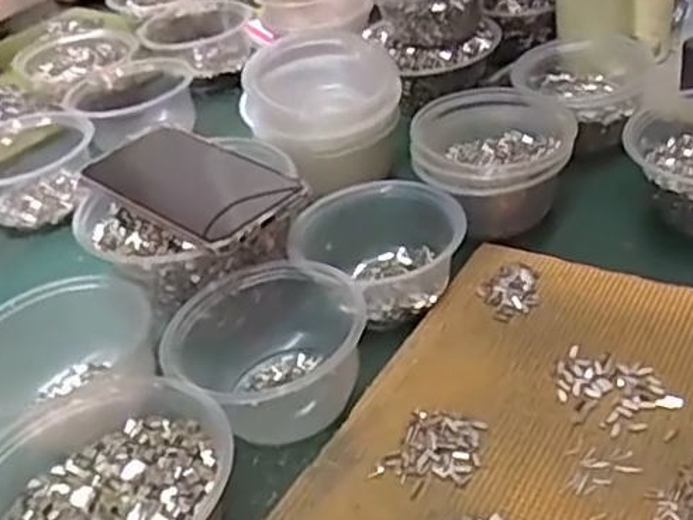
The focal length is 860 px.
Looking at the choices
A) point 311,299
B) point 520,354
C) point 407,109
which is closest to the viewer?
point 520,354

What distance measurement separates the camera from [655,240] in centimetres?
59.6

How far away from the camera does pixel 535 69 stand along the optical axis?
0.702 m

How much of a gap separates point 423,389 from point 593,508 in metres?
0.125

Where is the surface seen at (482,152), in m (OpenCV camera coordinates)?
(0.104, -0.081, 0.642)

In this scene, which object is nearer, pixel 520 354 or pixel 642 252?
pixel 520 354

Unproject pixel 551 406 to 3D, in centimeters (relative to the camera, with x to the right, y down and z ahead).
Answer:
(11.5, 8.2, 47.2)

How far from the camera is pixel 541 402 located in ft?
1.560

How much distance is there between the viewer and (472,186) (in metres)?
0.576

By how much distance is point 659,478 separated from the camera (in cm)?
41.7

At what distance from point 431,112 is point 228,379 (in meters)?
0.254

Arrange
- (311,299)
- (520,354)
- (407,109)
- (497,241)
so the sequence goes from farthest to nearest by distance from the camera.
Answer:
(407,109)
(497,241)
(311,299)
(520,354)

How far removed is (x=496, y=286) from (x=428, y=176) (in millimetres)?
90

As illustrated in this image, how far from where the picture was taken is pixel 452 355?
1.704 ft

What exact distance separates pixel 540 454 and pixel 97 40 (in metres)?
0.661

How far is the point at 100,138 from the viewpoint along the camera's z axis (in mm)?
823

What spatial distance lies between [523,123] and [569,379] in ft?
0.757

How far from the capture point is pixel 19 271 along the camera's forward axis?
0.728 m

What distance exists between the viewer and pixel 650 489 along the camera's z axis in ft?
1.356

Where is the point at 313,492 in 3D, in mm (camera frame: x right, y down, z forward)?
(-16, 123, 464)

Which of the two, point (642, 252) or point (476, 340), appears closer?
point (476, 340)

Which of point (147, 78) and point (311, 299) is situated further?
point (147, 78)

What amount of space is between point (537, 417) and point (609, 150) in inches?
10.76
